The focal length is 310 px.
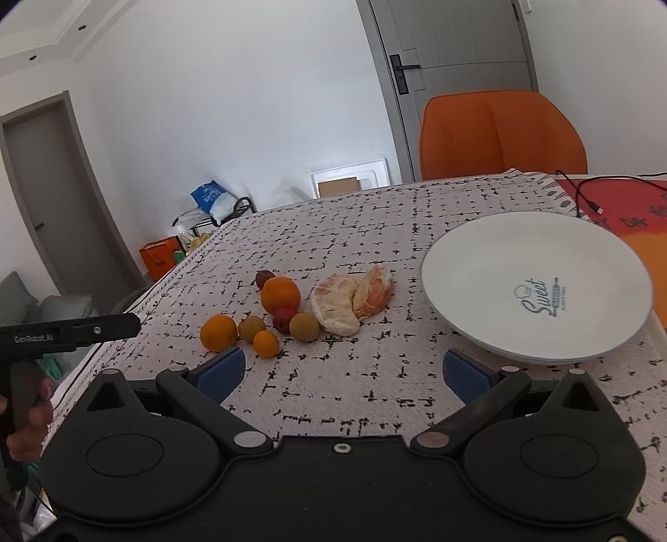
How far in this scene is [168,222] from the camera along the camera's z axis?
89.26 inches

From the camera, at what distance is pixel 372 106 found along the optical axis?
154.3 cm

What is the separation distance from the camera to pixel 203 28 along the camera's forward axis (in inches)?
53.93

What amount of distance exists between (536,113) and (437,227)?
0.60 metres

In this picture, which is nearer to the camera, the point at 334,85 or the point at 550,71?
the point at 550,71

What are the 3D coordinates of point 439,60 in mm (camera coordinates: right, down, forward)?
(508, -1131, 1298)

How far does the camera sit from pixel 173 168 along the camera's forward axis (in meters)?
1.99

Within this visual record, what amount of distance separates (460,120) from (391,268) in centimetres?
58.3

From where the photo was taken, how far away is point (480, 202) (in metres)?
0.41

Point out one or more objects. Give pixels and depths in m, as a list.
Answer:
- desk (375, 217): 0.462 m
- fruits (292, 309): 0.300 m
- white plate (459, 259): 0.278 m

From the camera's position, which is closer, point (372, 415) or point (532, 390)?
point (532, 390)

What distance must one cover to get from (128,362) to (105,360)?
6.6 centimetres

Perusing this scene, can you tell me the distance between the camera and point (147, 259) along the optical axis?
2349mm

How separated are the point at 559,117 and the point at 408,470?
2.983 feet

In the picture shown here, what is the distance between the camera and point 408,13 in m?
1.18

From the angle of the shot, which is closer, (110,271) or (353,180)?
(353,180)

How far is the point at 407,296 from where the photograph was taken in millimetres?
288

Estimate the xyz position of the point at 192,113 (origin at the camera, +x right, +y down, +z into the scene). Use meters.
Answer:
(-1.018, -1.103, 1.732)
